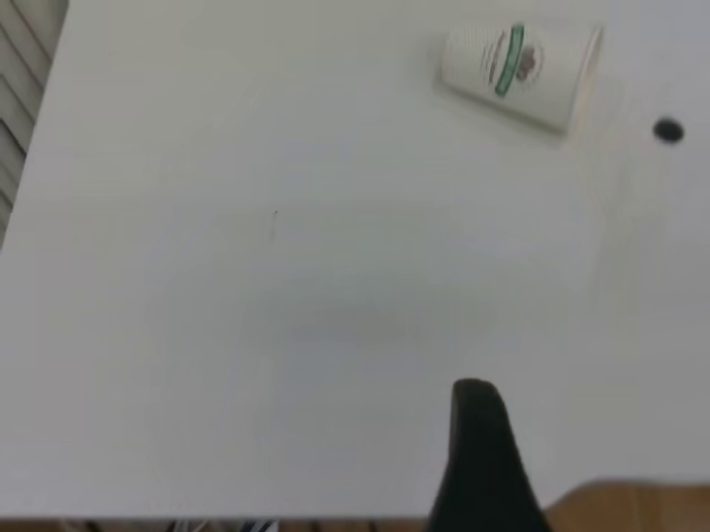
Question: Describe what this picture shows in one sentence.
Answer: A white paper cup with a green stripe lies on its side on a white tabletop, with a dark gripper part reaching in from the bottom edge.

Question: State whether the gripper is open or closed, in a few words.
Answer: Can't tell from this view.

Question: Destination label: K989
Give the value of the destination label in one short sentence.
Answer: The destination label is K989.

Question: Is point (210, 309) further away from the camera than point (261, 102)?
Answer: No.

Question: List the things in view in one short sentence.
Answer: In view are a white table, a paper cup on its side, a dark round spot on the table, and a dark gripper part.

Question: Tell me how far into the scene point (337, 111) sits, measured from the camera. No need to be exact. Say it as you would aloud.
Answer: Six hundred fourteen millimetres.

